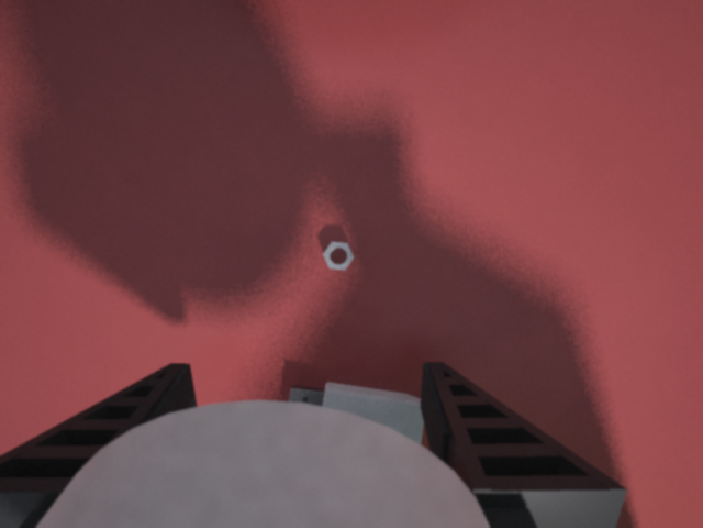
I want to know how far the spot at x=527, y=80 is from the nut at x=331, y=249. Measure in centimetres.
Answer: Straight line: 9.8 cm.
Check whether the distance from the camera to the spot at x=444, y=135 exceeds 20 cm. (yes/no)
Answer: No.
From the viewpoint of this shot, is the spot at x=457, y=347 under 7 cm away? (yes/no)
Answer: No.
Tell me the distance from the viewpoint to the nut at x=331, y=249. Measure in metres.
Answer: 0.144 m from the camera.
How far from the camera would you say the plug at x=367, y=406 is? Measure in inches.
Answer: 5.4 in.
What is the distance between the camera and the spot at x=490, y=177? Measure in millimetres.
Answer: Close to 150 mm.
